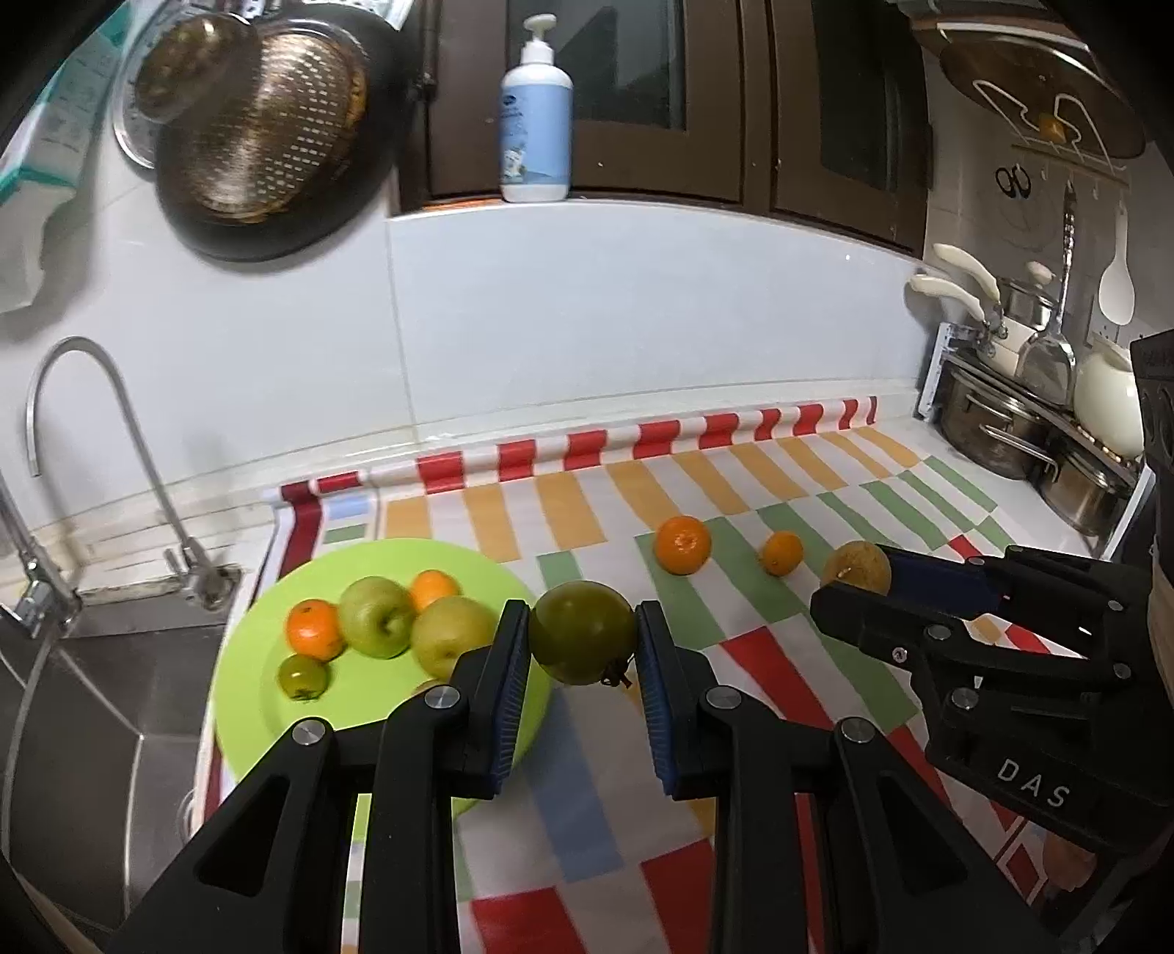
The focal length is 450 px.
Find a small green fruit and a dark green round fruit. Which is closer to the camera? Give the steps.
Small green fruit: at (301, 677), depth ≈ 20.8 cm
Dark green round fruit: at (584, 643), depth ≈ 10.7 cm
Compare the depths: 10.7 < 20.8
Closer: dark green round fruit
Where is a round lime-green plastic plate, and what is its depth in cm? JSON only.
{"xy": [353, 705], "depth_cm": 21.9}
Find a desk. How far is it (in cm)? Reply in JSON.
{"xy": [734, 639], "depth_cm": 27.0}
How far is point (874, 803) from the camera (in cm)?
4.7
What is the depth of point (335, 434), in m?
0.367
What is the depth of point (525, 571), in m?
0.323
